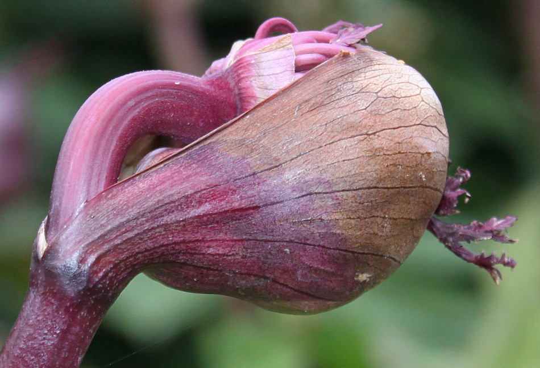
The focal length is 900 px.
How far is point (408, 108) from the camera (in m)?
0.140
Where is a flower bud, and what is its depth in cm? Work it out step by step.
Position in the image: (278, 195)
Endpoints: (51, 266), (446, 133)
Apparent size = √((446 - 51)² + (266 - 133)²) = 417 px
Actual size ≈ 6.2 cm
Distance = focal length · actual size / apparent size = 900 · 6.2 / 417 = 13.4 cm
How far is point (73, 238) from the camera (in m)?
0.127
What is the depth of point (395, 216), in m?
0.138
